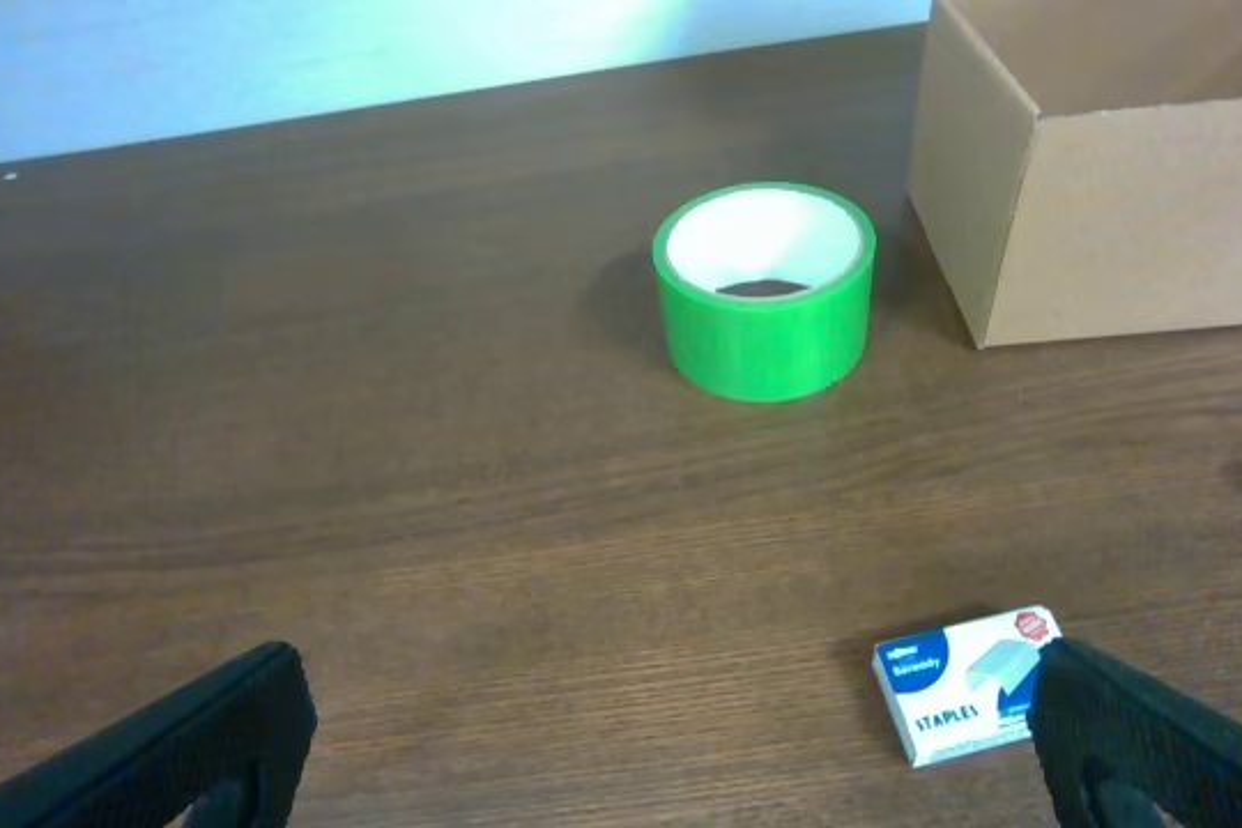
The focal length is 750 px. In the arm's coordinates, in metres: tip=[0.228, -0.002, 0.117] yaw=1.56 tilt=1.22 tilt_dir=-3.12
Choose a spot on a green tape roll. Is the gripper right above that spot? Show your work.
Green tape roll: at (767, 244)
Going straight down, the gripper lands: below the picture
Gap right in the picture ≈ 0.029 m
Gap up in the picture ≈ 0.256 m
Picture right, in the arm's axes = (cos(yaw), sin(yaw)) = (cos(1.56), sin(1.56)) = (0.011, 1.000)
Picture up, in the arm's axes = (-sin(yaw), cos(yaw)) = (-1.000, 0.011)
Move = gap right · picture right + gap up · picture up = 0.029 · (0.011, 1.000) + 0.256 · (-1.000, 0.011) = (-0.256, 0.032) m
Goal = tip + move = (0.228, -0.002) + (-0.256, 0.032) = (-0.028, 0.030) m
Distance to move = √((-0.256)² + 0.032²) = 0.258 m
Lined up (within 0.02 m)? 0.258 ≥ 0.02, so no
